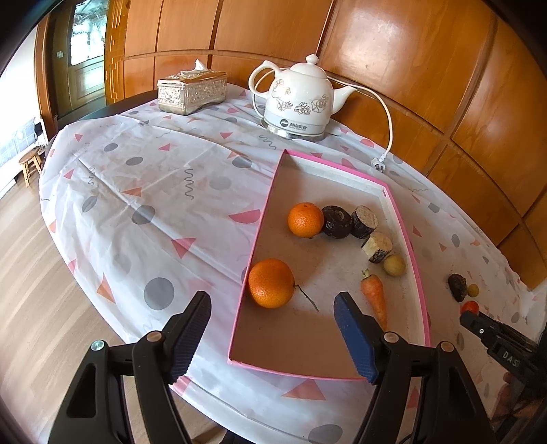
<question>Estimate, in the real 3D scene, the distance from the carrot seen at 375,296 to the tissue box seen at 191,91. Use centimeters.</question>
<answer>54 cm.</answer>
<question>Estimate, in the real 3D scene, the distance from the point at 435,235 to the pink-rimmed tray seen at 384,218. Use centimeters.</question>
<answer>15 cm.</answer>
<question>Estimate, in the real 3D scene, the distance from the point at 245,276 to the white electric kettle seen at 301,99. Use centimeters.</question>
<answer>36 cm.</answer>
